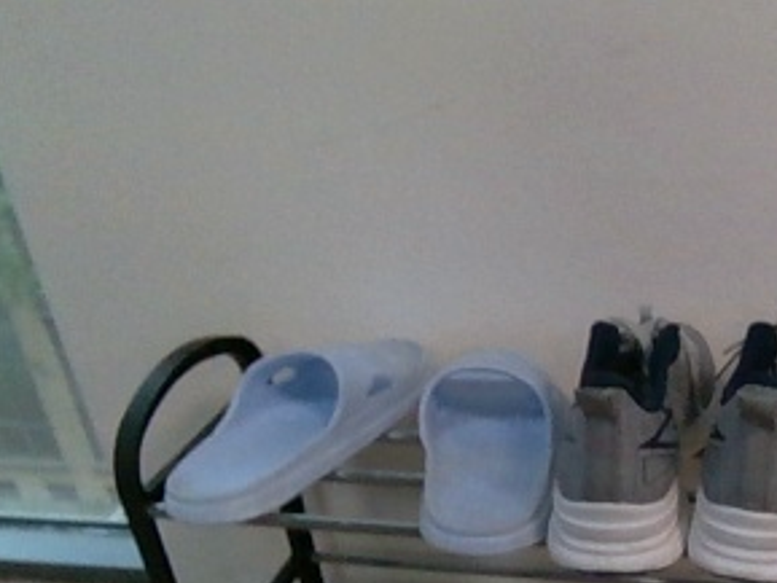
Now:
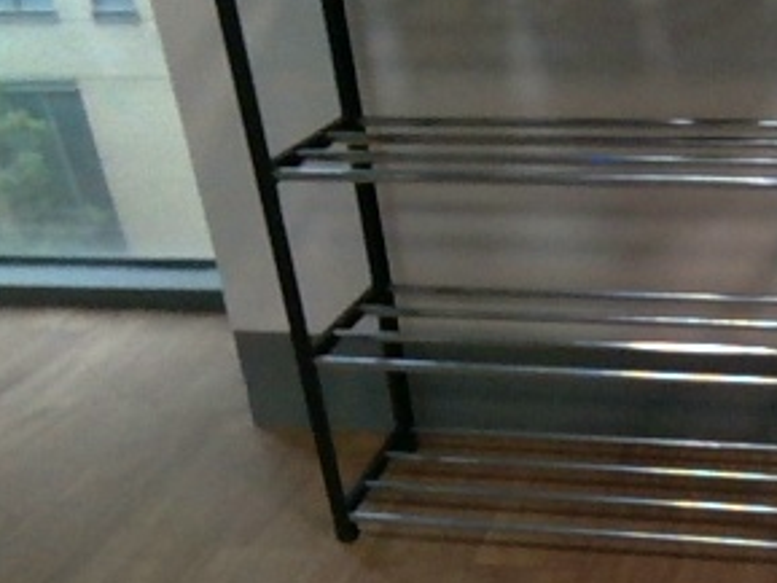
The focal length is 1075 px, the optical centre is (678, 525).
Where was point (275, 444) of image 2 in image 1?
hidden
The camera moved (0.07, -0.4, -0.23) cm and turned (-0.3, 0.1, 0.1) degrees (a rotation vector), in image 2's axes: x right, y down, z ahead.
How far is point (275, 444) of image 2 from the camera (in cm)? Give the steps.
Match in image 1: hidden, so can't triangulate
Depth by eye ≈ 121.2 cm
